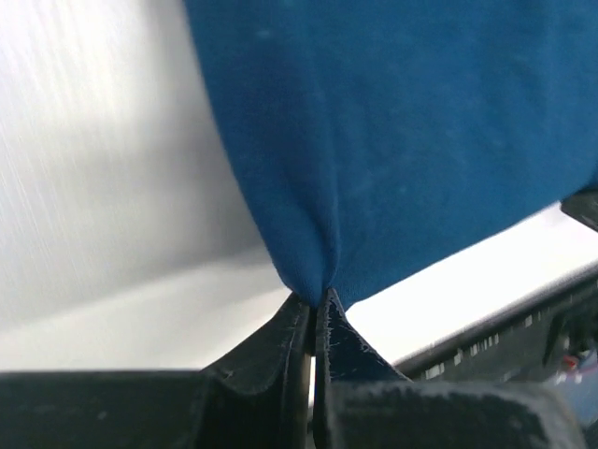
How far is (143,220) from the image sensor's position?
0.473ft

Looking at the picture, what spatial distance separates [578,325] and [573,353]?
48mm

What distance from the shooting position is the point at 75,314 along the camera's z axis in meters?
0.148

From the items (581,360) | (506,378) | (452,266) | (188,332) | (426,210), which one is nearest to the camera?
(188,332)

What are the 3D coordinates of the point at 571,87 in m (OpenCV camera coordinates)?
(0.150, -0.076, 0.207)

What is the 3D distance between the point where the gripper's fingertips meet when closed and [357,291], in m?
0.052

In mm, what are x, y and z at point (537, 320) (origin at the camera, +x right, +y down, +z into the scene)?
(216, 87, 341)

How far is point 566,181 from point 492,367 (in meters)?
0.189

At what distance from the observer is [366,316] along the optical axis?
8.91 inches

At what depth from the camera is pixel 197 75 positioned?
13.1 cm

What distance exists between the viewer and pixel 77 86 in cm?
11.8

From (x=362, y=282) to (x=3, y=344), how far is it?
140mm

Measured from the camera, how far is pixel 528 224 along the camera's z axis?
10.48 inches

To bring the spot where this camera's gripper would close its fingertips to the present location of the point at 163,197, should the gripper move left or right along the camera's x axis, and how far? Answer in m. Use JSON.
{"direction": "left", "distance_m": 0.053}

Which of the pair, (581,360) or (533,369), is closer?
(533,369)

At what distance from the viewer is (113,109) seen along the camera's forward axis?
0.125 meters

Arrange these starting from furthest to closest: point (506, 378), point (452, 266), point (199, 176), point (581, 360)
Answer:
point (581, 360) > point (506, 378) > point (452, 266) > point (199, 176)

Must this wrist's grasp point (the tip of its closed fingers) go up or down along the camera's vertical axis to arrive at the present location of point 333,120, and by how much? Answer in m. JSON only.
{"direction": "up", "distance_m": 0.066}

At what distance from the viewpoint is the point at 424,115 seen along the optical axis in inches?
6.84

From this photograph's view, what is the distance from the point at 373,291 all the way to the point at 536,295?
20.8 cm

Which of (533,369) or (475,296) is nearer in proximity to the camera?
(475,296)

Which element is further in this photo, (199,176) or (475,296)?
(475,296)

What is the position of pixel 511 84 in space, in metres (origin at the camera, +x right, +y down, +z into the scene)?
(0.105, -0.069, 0.188)

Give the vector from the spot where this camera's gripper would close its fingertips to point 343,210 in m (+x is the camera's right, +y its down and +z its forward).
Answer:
(0.013, -0.031, 0.025)

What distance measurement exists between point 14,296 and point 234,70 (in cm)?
10.1

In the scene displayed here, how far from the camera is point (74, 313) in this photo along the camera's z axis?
0.486 ft
